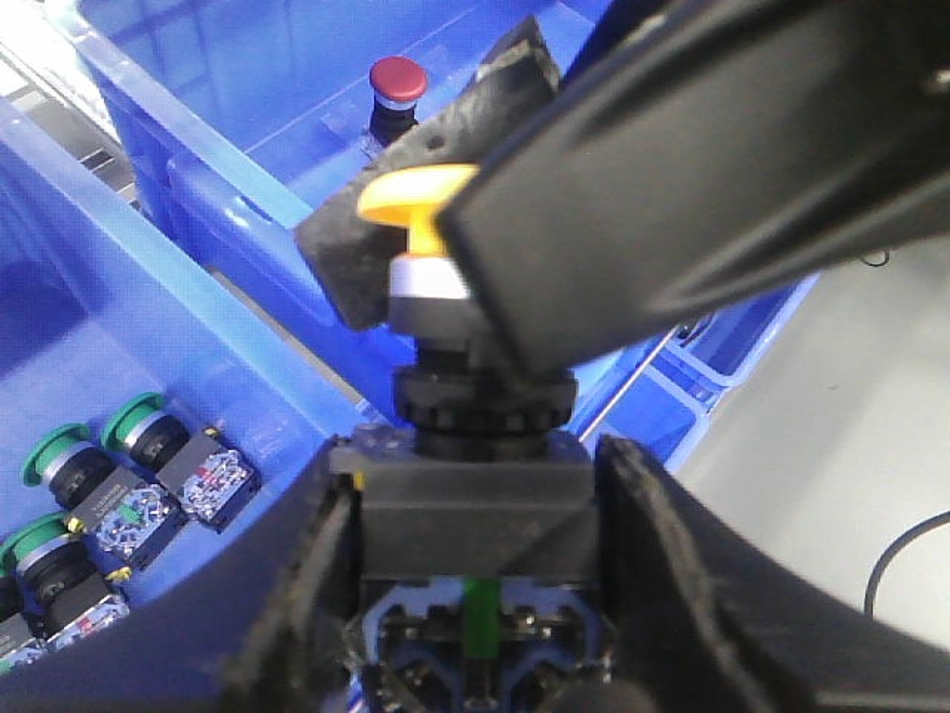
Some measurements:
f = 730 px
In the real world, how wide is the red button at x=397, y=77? The red button at x=397, y=77: about 37 mm.
